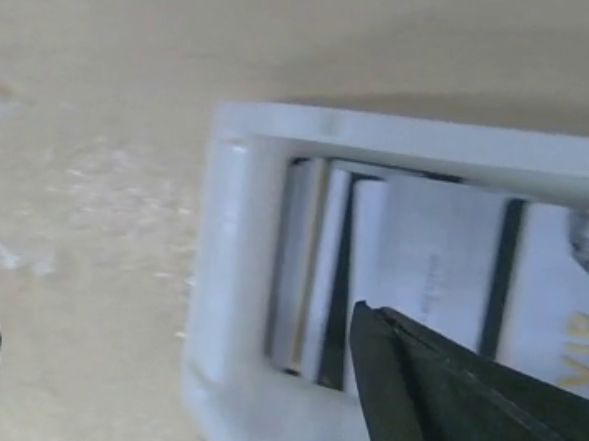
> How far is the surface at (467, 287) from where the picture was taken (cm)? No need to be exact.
28 centimetres
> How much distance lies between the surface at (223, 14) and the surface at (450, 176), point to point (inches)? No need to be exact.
5 inches
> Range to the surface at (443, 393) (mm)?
107 millimetres
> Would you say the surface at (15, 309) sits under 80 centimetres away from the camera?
Yes
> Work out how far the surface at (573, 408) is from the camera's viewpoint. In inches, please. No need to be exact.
4 inches
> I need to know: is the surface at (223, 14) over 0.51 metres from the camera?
No
